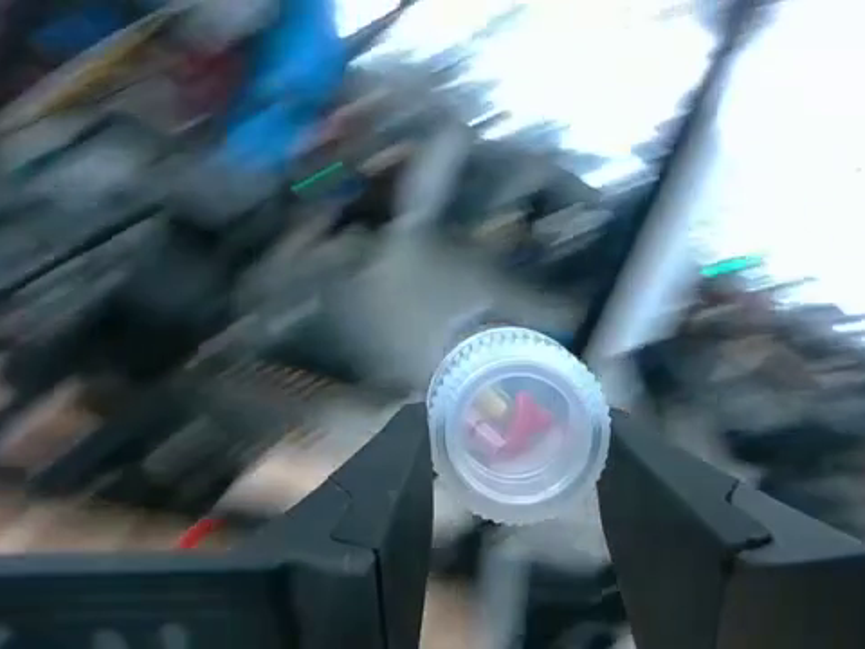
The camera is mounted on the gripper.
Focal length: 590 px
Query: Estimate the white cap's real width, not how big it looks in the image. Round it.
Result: around 3 cm
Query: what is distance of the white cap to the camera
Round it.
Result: around 10 cm
